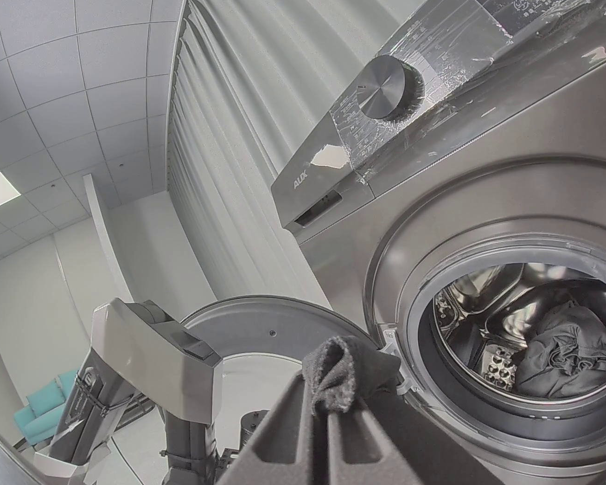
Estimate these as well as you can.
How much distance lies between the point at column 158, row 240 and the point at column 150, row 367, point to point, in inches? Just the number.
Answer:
172.7
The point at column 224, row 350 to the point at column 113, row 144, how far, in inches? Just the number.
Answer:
135.5
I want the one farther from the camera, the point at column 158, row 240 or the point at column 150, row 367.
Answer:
point at column 158, row 240
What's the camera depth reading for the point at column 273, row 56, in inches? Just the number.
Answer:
38.8
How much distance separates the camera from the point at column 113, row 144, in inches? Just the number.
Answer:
98.0
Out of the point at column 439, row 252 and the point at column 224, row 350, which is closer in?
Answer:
point at column 439, row 252
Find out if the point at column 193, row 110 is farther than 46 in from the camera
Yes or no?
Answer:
yes
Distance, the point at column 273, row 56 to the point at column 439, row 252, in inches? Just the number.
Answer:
47.7
